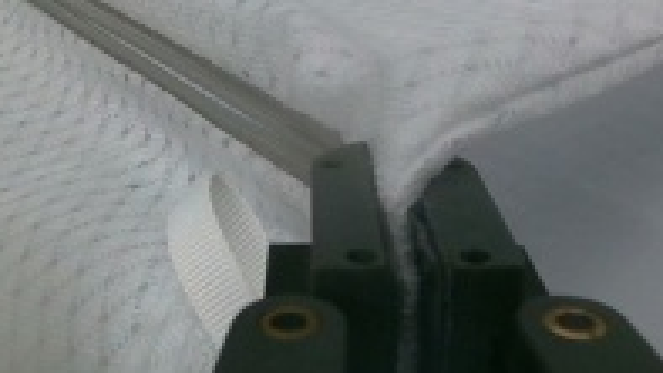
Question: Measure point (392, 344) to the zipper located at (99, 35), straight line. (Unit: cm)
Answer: 14.2

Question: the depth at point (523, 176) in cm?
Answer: 19.3

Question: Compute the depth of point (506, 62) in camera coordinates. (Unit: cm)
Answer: 13.6

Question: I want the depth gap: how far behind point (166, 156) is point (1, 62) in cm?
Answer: 3.4

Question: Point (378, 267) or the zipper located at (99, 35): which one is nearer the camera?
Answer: point (378, 267)

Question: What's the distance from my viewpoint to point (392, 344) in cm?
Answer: 8.0

